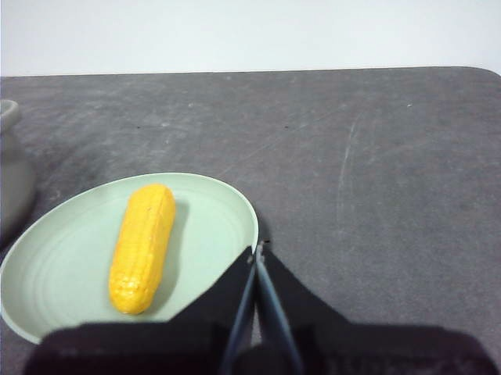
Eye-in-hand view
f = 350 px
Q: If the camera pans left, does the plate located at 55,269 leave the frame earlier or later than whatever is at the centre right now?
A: Later
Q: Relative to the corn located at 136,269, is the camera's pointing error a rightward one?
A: Yes
